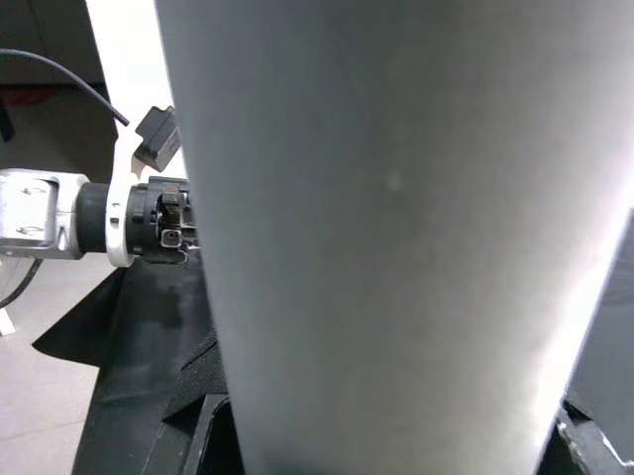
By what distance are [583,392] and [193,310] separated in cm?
27.0

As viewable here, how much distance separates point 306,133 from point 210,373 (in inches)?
1.99

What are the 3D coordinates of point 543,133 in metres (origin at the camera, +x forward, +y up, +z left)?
(0.039, 0.010, -0.022)

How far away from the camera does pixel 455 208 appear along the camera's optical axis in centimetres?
4.1

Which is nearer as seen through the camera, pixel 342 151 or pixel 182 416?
pixel 342 151

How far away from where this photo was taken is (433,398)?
0.168ft

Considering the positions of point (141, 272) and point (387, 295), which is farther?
point (141, 272)

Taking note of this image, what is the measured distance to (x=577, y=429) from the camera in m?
0.07

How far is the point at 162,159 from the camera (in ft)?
0.90

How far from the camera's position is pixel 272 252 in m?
0.05

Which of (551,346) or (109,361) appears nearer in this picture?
(551,346)

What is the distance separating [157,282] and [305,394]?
0.970 feet

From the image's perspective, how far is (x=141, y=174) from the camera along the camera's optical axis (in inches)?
10.81

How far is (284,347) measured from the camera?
0.05 m

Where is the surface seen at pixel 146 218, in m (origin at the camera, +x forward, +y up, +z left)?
(0.239, 0.009, 0.104)

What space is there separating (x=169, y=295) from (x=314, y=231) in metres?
0.29

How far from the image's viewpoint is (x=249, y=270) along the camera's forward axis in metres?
0.05

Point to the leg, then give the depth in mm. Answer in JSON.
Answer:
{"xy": [396, 247], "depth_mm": 44}
